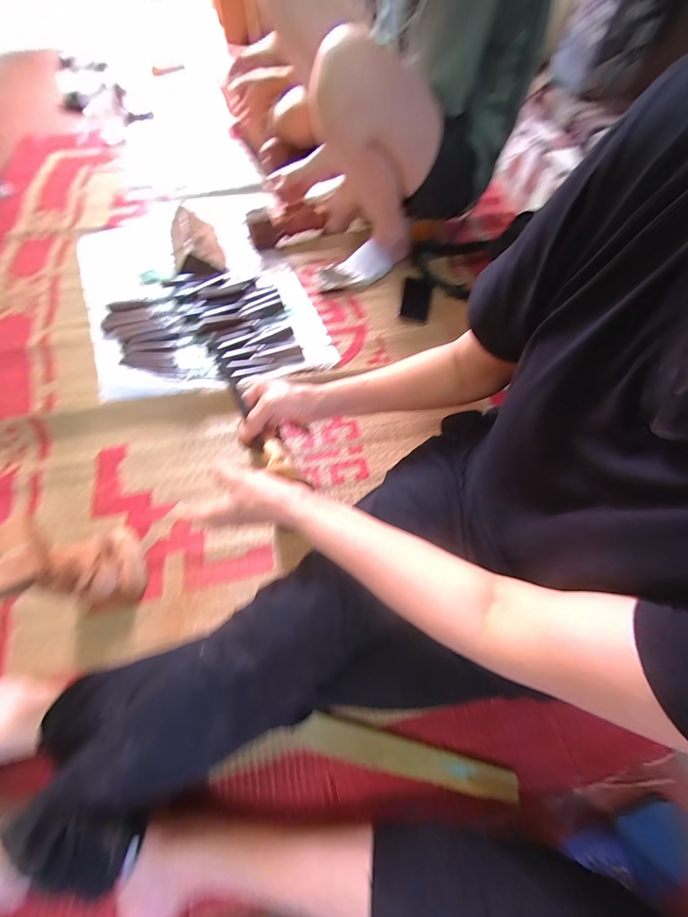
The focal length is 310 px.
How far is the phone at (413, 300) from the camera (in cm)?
78.9
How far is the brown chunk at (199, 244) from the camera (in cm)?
78.0
